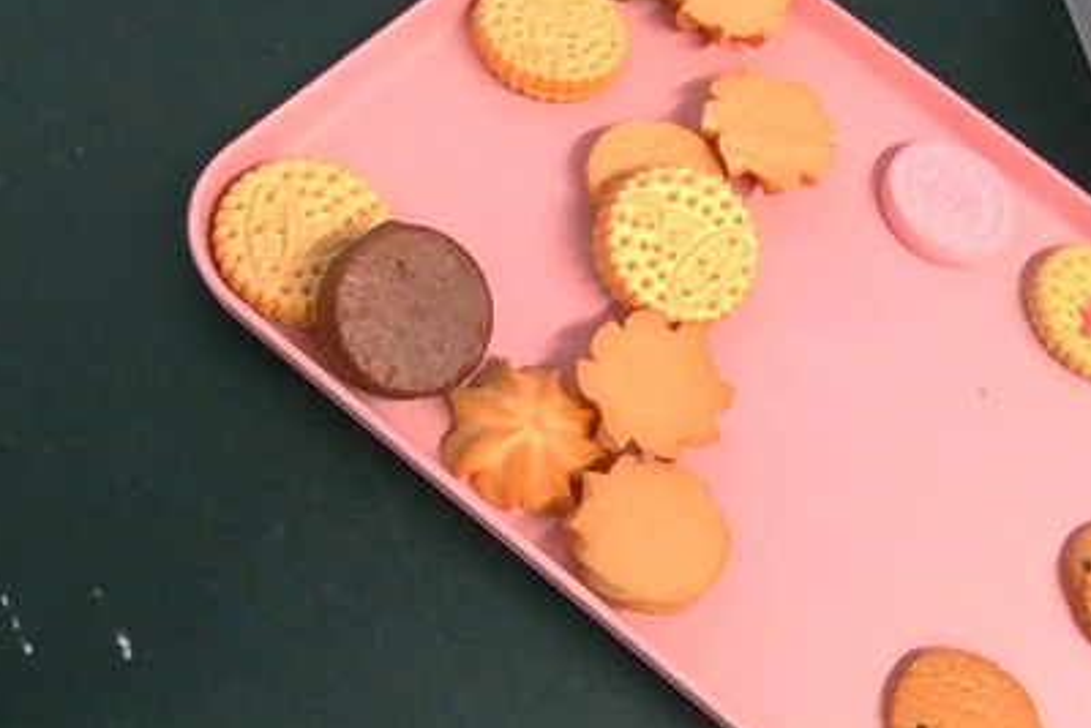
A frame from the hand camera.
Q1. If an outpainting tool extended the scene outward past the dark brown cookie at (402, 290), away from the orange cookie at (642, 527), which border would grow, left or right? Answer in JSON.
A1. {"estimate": "left"}

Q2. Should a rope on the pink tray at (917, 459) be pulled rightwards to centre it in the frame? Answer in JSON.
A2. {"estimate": "no"}

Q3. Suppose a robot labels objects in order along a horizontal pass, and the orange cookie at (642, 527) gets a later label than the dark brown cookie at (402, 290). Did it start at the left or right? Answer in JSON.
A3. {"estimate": "left"}

